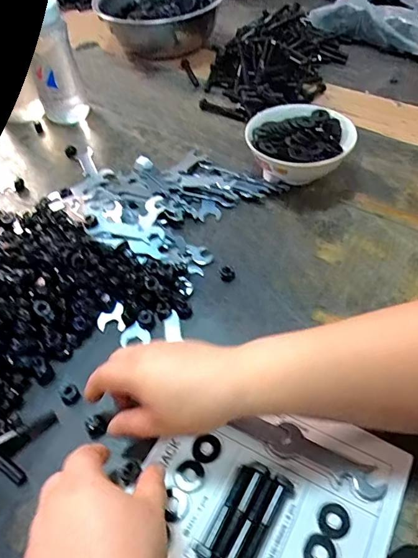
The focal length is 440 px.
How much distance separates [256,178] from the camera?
591mm

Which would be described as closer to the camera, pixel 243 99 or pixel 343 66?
pixel 243 99

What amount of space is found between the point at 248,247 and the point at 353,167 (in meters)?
0.221

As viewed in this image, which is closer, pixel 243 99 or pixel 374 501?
pixel 374 501

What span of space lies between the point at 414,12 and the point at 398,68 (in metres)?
0.179

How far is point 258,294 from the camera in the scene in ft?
1.554

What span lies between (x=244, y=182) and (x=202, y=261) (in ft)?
0.472

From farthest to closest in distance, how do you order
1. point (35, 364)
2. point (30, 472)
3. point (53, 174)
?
point (53, 174)
point (35, 364)
point (30, 472)

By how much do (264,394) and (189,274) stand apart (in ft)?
0.735

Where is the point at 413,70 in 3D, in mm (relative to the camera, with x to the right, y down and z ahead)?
(370, -378, 780)

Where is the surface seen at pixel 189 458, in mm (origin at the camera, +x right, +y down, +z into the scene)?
(-16, 150, 362)

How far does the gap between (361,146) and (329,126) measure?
88 mm

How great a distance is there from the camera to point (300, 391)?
0.298 metres

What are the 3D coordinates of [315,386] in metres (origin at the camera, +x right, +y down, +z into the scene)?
(0.073, 0.074, 0.297)

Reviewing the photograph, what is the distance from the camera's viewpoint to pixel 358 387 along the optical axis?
0.290m

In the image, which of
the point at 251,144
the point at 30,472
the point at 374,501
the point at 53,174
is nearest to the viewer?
the point at 374,501

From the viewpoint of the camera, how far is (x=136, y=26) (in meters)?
0.800

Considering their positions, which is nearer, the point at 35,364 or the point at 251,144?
the point at 35,364

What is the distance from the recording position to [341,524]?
0.322 m

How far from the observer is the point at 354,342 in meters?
0.299

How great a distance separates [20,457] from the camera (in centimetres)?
37.3

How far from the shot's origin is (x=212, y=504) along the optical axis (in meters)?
0.338

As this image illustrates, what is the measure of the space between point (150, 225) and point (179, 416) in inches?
10.29
